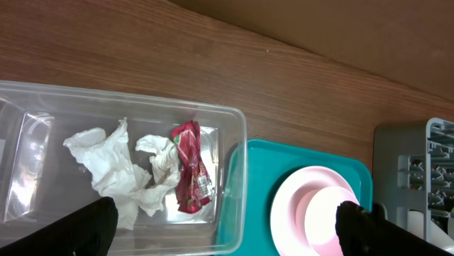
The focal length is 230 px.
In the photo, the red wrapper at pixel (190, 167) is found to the left of the gripper.
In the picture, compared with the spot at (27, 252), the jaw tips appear higher.
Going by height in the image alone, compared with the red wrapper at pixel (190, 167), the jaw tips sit lower.
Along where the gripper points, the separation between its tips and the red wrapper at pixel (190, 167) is 9 inches.
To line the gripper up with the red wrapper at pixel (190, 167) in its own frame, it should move 2 inches left and 5 inches down.
